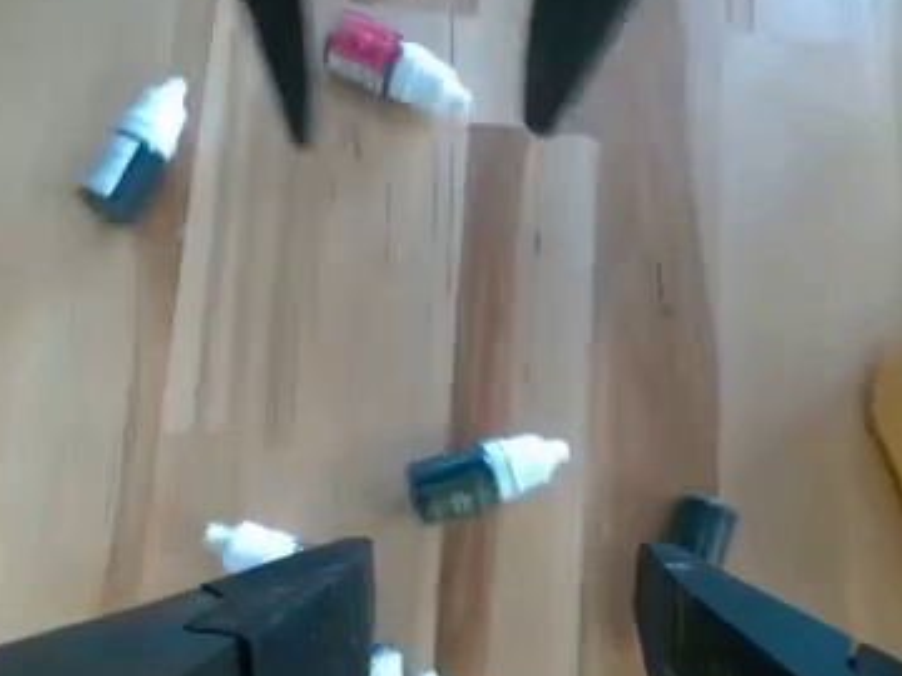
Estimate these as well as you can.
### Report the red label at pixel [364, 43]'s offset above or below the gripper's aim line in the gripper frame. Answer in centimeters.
8.2cm up.

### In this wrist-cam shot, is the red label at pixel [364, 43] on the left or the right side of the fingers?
Left.

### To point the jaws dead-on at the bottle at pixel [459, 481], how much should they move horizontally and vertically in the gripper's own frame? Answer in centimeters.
0.4cm left / 3.9cm down.

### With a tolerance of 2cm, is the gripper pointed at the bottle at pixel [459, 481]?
No.

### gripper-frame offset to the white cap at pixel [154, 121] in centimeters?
9.6cm left / 5.9cm up / 16.7cm forward.

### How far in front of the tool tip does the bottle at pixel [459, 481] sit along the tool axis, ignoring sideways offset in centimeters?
12.0cm.

